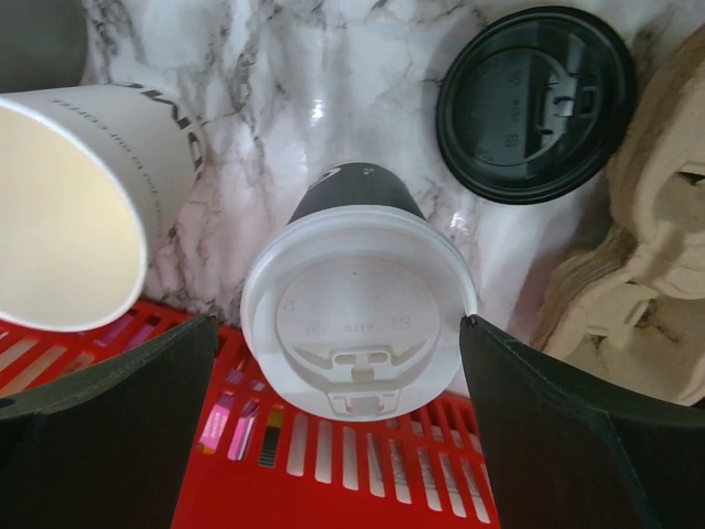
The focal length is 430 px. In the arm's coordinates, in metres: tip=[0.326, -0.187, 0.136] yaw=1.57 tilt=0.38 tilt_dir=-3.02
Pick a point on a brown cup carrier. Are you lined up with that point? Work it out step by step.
Brown cup carrier: at (622, 319)
Spot straight below the gripper: (337, 318)
Error right in the image ≈ 0.170 m
Error up in the image ≈ -0.069 m
Image right, in the arm's axes = (cos(yaw), sin(yaw)) = (cos(1.57), sin(1.57)) = (0.001, 1.000)
Image up, in the arm's axes = (-sin(yaw), cos(yaw)) = (-1.000, 0.001)
Move = error right × image right + error up × image up = 0.170 × (0.001, 1.000) + (-0.069) × (-1.000, 0.001) = (0.069, 0.170) m
Target = tip + move = (0.326, -0.187) + (0.069, 0.170) = (0.395, -0.017) m
Length of the move = √(0.069² + 0.170²) = 0.183 m
Lined up (within 0.02 m)? 0.183 ≥ 0.02, so no
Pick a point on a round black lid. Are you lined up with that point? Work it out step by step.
Round black lid: at (537, 99)
Spot straight below the gripper: (337, 318)
Error right in the image ≈ 0.093 m
Error up in the image ≈ 0.060 m
Image right, in the arm's axes = (cos(yaw), sin(yaw)) = (cos(1.57), sin(1.57)) = (0.001, 1.000)
Image up, in the arm's axes = (-sin(yaw), cos(yaw)) = (-1.000, 0.001)
Move = error right × image right + error up × image up = 0.093 × (0.001, 1.000) + 0.060 × (-1.000, 0.001) = (-0.060, 0.093) m
Target = tip + move = (0.326, -0.187) + (-0.060, 0.093) = (0.266, -0.094) m
Length of the move = √((-0.060)² + 0.093²) = 0.111 m
Lined up (within 0.02 m)? 0.111 ≥ 0.02, so no
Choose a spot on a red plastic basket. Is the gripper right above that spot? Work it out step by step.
Red plastic basket: at (270, 465)
Spot straight below the gripper: (337, 318)
Error right in the image ≈ -0.036 m
Error up in the image ≈ -0.098 m
Image right, in the arm's axes = (cos(yaw), sin(yaw)) = (cos(1.57), sin(1.57)) = (0.001, 1.000)
Image up, in the arm's axes = (-sin(yaw), cos(yaw)) = (-1.000, 0.001)
Move = error right × image right + error up × image up = -0.036 × (0.001, 1.000) + (-0.098) × (-1.000, 0.001) = (0.098, -0.036) m
Target = tip + move = (0.326, -0.187) + (0.098, -0.036) = (0.424, -0.223) m
Length of the move = √(0.098² + (-0.036)²) = 0.104 m
Lined up (within 0.02 m)? 0.104 ≥ 0.02, so no
